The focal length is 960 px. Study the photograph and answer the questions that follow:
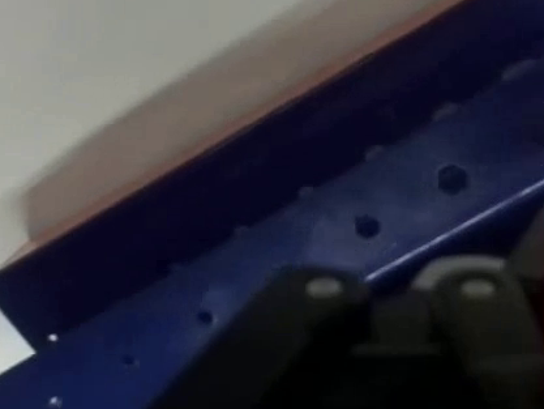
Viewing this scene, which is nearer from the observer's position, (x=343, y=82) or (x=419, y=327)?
(x=419, y=327)

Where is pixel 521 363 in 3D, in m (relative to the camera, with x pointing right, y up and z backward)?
(0.027, -0.017, -0.101)

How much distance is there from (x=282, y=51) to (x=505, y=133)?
0.345 feet

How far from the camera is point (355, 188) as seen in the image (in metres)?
0.234

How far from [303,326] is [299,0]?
7.91 inches

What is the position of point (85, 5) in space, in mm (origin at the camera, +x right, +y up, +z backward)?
(-56, 62, -315)

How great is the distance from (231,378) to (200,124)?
8.57 inches

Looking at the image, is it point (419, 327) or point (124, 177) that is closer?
point (419, 327)

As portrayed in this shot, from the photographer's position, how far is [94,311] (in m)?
0.296

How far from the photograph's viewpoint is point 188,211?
0.288 meters

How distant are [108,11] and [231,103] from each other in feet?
0.153

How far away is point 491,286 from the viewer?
12.4 centimetres

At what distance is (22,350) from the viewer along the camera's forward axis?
35.7 centimetres

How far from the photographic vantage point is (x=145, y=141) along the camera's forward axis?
12.86 inches

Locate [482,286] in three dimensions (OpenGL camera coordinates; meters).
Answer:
(0.028, -0.011, -0.124)

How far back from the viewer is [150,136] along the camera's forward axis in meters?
0.326

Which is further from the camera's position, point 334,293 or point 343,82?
point 343,82

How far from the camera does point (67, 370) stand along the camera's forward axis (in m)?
0.254

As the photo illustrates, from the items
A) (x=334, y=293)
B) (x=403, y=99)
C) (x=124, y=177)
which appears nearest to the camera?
(x=334, y=293)

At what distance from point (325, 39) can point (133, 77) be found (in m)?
0.063

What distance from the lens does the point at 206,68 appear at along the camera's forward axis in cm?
31.5

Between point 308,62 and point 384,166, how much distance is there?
85 millimetres

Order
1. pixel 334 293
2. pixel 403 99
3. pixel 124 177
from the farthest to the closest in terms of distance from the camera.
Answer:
pixel 124 177 > pixel 403 99 > pixel 334 293
